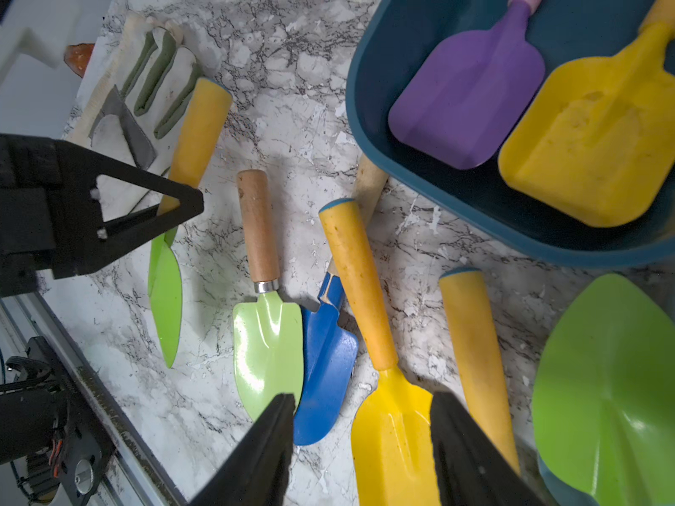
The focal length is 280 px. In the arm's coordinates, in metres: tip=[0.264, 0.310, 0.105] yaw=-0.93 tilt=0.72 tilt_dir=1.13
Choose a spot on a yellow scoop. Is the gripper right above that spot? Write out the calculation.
Yellow scoop: at (597, 143)
Going straight down, the gripper lands at: (413, 357)
Offset right in the image ~ 0.102 m
Offset up in the image ~ 0.112 m
Image right, in the arm's axes = (cos(yaw), sin(yaw)) = (cos(-0.93), sin(-0.93)) = (0.598, -0.802)
Image up, in the arm's axes = (-sin(yaw), cos(yaw)) = (0.802, 0.598)
Move = offset right * image right + offset up * image up = 0.102 * (0.598, -0.802) + 0.112 * (0.802, 0.598) = (0.151, -0.015) m
Goal = tip + move = (0.264, 0.310) + (0.151, -0.015) = (0.415, 0.295) m
Distance to move = sqrt(0.151**2 + (-0.015)**2) = 0.152 m
Lined up (within 0.02 m)? 0.152 >= 0.02, so no
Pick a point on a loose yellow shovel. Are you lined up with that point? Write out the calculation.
Loose yellow shovel: at (387, 447)
Going straight down, the gripper lands at: (413, 357)
Offset right in the image ~ -0.018 m
Offset up in the image ~ -0.053 m
Image right, in the arm's axes = (cos(yaw), sin(yaw)) = (cos(-0.93), sin(-0.93)) = (0.598, -0.802)
Image up, in the arm's axes = (-sin(yaw), cos(yaw)) = (0.802, 0.598)
Move = offset right * image right + offset up * image up = -0.018 * (0.598, -0.802) + (-0.053) * (0.802, 0.598) = (-0.053, -0.017) m
Goal = tip + move = (0.264, 0.310) + (-0.053, -0.017) = (0.211, 0.293) m
Distance to move = sqrt((-0.053)**2 + (-0.017)**2) = 0.056 m
Lined up (within 0.02 m)? 0.056 >= 0.02, so no
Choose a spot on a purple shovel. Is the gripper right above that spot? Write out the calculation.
Purple shovel: at (465, 96)
Going straight down, the gripper lands at: (413, 357)
Offset right in the image ~ 0.039 m
Offset up in the image ~ 0.156 m
Image right, in the arm's axes = (cos(yaw), sin(yaw)) = (cos(-0.93), sin(-0.93)) = (0.598, -0.802)
Image up, in the arm's axes = (-sin(yaw), cos(yaw)) = (0.802, 0.598)
Move = offset right * image right + offset up * image up = 0.039 * (0.598, -0.802) + 0.156 * (0.802, 0.598) = (0.148, 0.062) m
Goal = tip + move = (0.264, 0.310) + (0.148, 0.062) = (0.412, 0.372) m
Distance to move = sqrt(0.148**2 + 0.062**2) = 0.160 m
Lined up (within 0.02 m)? 0.160 >= 0.02, so no
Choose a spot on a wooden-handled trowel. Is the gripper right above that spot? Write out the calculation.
Wooden-handled trowel: at (259, 227)
Going straight down, the gripper lands at: (413, 357)
Offset right in the image ~ -0.109 m
Offset up in the image ~ 0.084 m
Image right, in the arm's axes = (cos(yaw), sin(yaw)) = (cos(-0.93), sin(-0.93)) = (0.598, -0.802)
Image up, in the arm's axes = (-sin(yaw), cos(yaw)) = (0.802, 0.598)
Move = offset right * image right + offset up * image up = -0.109 * (0.598, -0.802) + 0.084 * (0.802, 0.598) = (0.002, 0.138) m
Goal = tip + move = (0.264, 0.310) + (0.002, 0.138) = (0.266, 0.448) m
Distance to move = sqrt(0.002**2 + 0.138**2) = 0.138 m
Lined up (within 0.02 m)? 0.138 >= 0.02, so no
